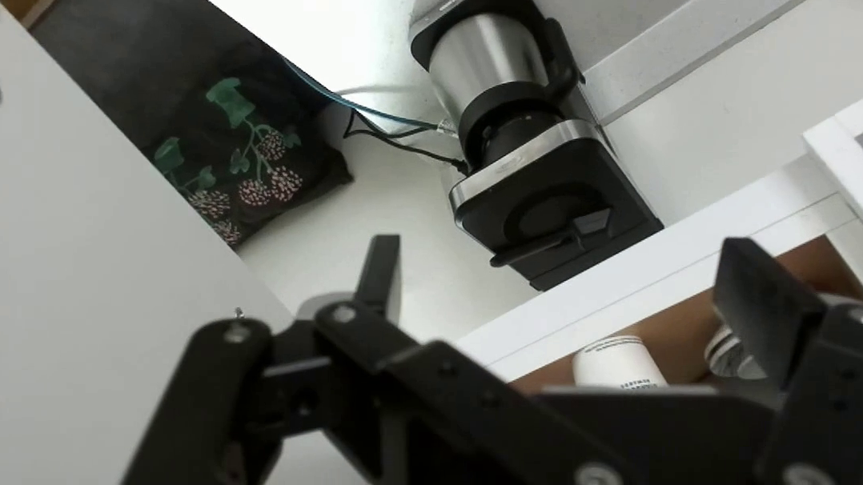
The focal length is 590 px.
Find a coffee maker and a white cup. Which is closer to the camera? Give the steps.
Coffee maker: pixel (549, 206), depth ≈ 63.8 cm
White cup: pixel (613, 363), depth ≈ 38.1 cm
Comparison: 38.1 < 63.8
Closer: white cup
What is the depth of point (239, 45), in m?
1.239
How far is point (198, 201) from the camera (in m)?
1.257
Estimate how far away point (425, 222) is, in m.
1.088
